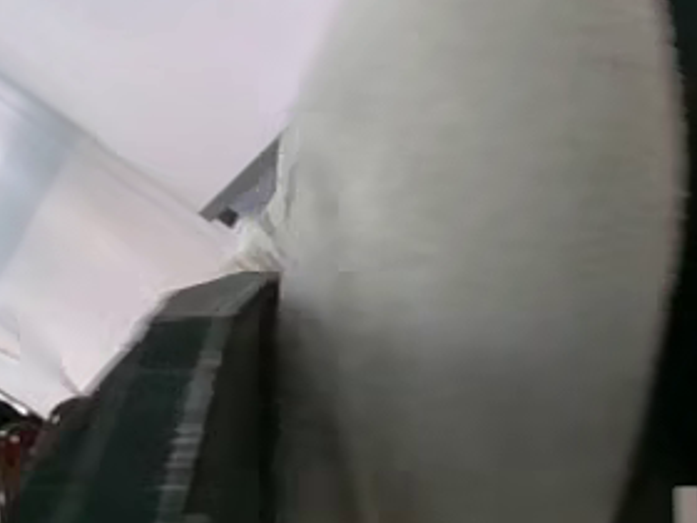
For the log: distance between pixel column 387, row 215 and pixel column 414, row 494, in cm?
Approximately 2.5 centimetres
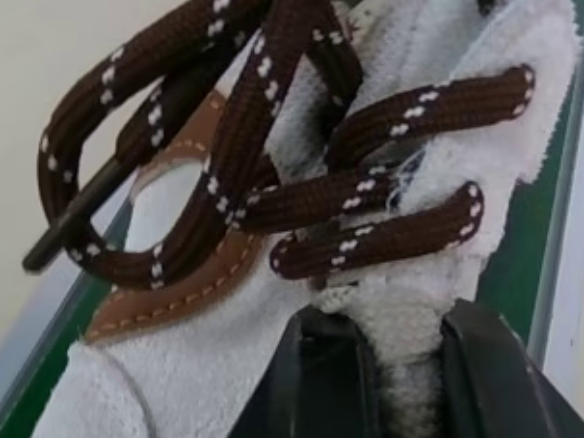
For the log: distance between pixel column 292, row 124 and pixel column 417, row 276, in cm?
Approximately 2.8 centimetres
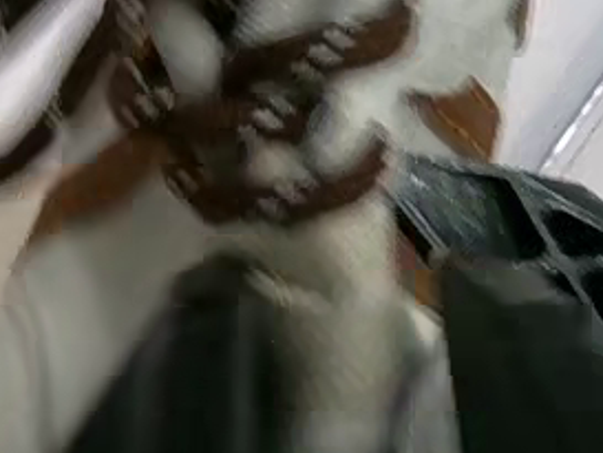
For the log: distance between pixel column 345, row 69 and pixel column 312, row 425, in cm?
Approximately 3.8 centimetres
